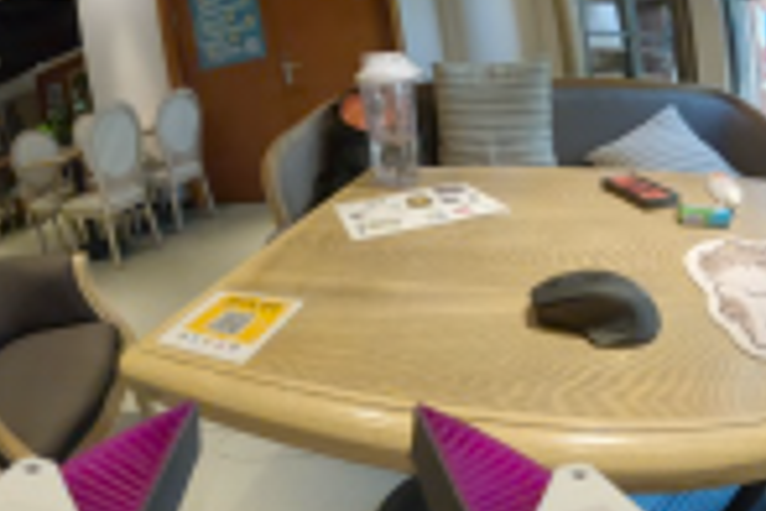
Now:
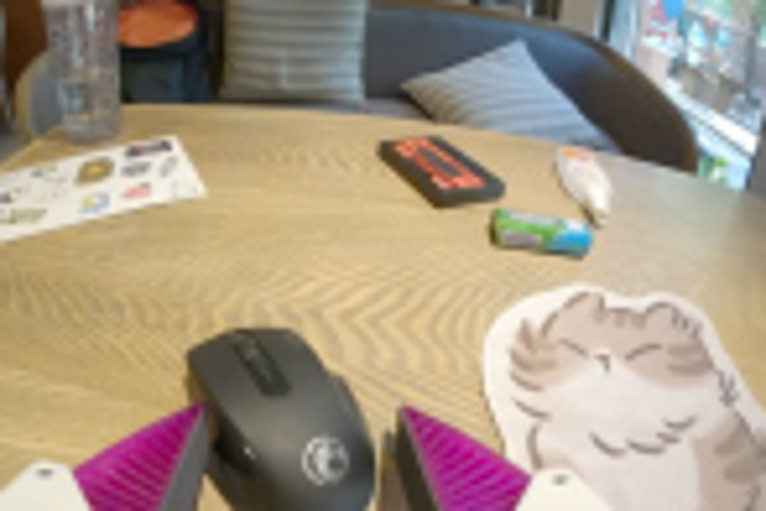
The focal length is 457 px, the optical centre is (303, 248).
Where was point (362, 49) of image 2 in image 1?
[551, 128]
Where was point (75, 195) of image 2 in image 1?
[415, 213]
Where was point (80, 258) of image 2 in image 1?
[448, 239]
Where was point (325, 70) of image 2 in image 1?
[525, 148]
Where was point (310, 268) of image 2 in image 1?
[589, 237]
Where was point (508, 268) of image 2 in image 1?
[688, 234]
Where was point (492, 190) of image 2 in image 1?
[673, 197]
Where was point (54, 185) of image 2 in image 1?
[392, 208]
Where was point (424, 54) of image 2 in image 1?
[600, 127]
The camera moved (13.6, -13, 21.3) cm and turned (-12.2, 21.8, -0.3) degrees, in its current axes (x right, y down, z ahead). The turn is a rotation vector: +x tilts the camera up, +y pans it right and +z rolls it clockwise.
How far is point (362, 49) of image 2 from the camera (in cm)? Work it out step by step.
Same point in image 1: (551, 128)
Lens distortion: too large to triangulate
Depth by eye ~ 129.2 cm
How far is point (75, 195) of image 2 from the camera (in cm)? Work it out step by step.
Same point in image 1: (415, 213)
Lens distortion: too large to triangulate
Depth by eye ~ 39.4 cm
